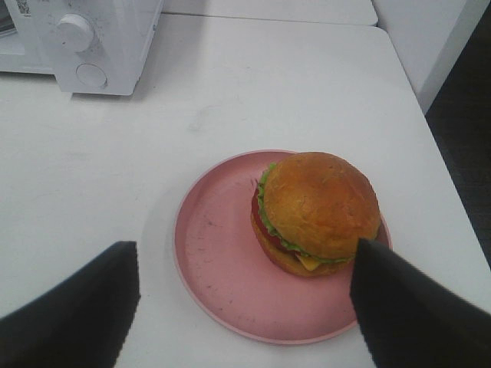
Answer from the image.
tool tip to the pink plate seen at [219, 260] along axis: 221 millimetres
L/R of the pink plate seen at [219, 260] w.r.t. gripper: left
